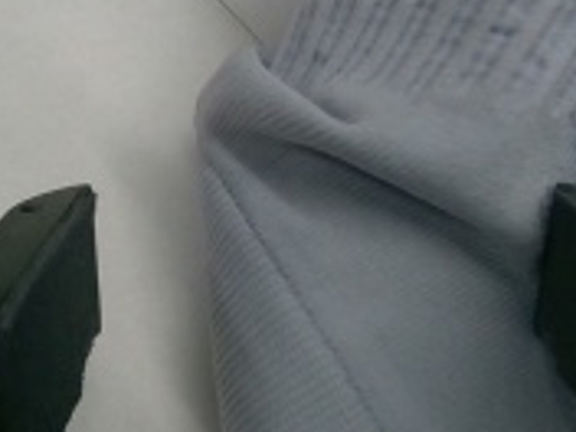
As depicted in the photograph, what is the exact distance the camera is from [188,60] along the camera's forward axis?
0.15 metres

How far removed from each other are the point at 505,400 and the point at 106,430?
0.07 m

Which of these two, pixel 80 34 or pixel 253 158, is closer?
pixel 253 158

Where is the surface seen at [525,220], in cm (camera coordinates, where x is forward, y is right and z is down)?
(9.9, 3.2, 0.1)

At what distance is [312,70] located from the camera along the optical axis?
0.12m

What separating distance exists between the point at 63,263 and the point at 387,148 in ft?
0.15

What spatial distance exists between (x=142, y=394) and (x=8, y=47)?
79 mm

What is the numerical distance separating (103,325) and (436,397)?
6.3 centimetres

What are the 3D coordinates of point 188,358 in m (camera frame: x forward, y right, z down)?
(0.129, -0.018, 0.026)

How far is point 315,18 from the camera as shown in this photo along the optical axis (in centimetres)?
12.1

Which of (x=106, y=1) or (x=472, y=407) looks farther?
(x=106, y=1)

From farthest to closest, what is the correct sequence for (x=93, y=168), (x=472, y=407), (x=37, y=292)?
(x=93, y=168)
(x=472, y=407)
(x=37, y=292)

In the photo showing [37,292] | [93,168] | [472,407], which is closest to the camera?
[37,292]

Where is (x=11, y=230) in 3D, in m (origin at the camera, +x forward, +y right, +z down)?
(0.081, -0.032, 0.002)

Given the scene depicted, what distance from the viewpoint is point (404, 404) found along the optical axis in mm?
94

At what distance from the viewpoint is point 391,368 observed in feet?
0.32

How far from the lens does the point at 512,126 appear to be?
0.10 m

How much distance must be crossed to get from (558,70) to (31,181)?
9.7cm

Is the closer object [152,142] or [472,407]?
[472,407]

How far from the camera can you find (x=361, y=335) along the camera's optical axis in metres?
0.10

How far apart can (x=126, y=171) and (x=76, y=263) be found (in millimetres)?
56

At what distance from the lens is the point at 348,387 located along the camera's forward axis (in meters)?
0.09

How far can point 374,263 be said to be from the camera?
0.10 meters
